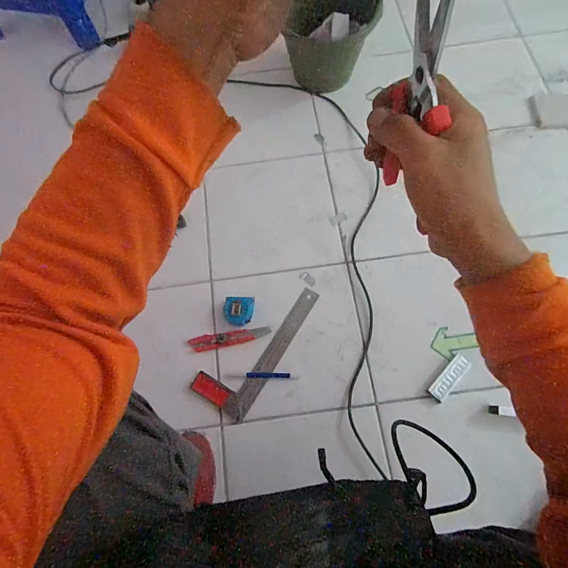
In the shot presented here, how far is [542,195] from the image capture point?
895mm

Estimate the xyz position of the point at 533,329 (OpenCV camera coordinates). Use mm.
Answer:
(167, 31, 236)

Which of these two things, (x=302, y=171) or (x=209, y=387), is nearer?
(x=209, y=387)

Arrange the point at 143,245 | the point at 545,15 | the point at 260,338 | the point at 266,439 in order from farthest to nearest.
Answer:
the point at 545,15, the point at 260,338, the point at 266,439, the point at 143,245

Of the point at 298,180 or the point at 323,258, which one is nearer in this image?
the point at 323,258

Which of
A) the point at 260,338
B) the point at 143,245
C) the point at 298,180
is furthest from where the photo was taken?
the point at 298,180

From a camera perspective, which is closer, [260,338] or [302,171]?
[260,338]

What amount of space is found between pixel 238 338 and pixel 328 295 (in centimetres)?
20.8

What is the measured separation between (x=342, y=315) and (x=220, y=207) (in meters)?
0.37

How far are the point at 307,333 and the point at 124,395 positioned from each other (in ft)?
1.56

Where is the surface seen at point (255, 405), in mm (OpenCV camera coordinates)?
(-55, 235, 674)

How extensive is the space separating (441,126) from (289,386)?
0.55 meters

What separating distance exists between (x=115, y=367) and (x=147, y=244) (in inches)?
3.84

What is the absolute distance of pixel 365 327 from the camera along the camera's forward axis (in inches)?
28.34

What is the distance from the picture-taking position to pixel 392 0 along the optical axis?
33.68 inches

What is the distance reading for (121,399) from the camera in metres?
0.28

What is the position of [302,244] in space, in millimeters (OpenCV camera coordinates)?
(41, -89, 806)

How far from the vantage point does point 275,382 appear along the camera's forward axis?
2.249 ft

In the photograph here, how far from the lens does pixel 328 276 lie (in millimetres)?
767

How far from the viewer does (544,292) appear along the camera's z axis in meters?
0.23

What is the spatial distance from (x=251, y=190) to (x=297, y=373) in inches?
17.40

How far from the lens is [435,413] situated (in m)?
0.65

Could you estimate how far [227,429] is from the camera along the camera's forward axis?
2.154 feet
